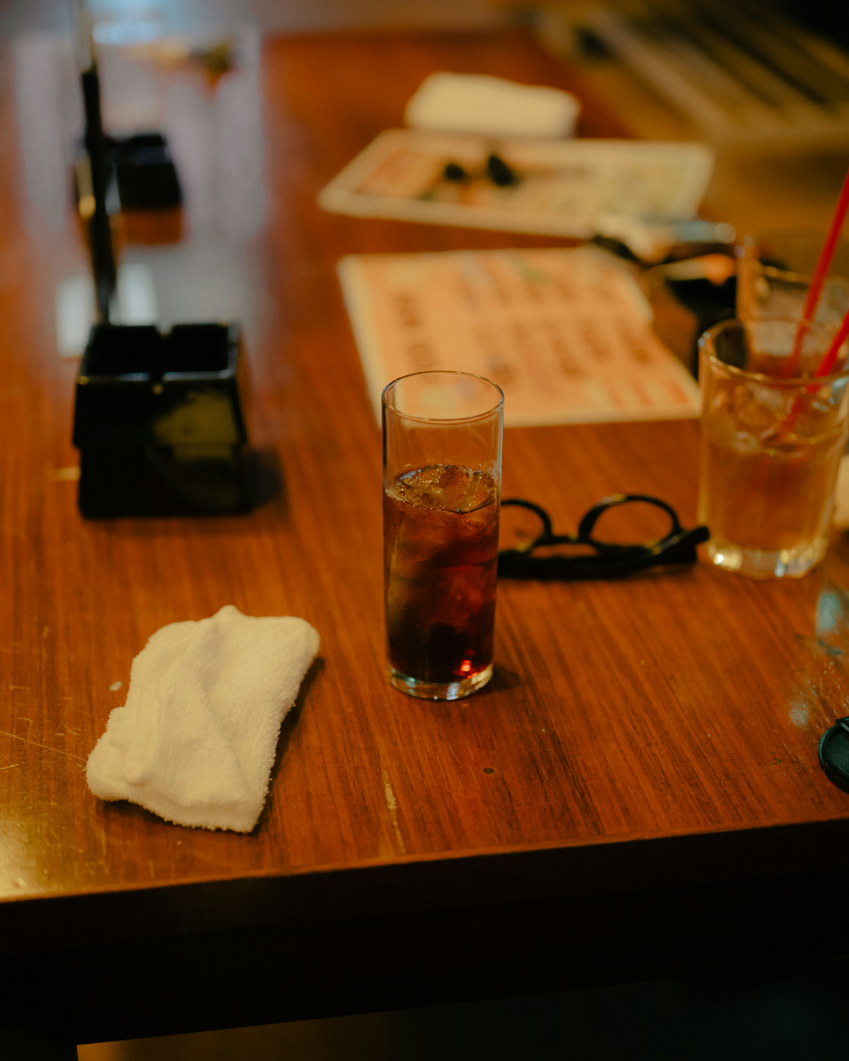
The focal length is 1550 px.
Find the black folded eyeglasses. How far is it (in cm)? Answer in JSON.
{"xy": [604, 551], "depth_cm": 76.1}
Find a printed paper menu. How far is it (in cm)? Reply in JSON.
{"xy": [517, 331], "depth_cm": 102.8}
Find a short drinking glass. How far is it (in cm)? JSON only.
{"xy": [440, 532], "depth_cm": 65.6}
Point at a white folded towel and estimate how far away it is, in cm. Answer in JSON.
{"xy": [205, 719], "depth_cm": 63.9}
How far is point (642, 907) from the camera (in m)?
0.656
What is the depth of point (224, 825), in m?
0.613
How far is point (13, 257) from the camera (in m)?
1.124
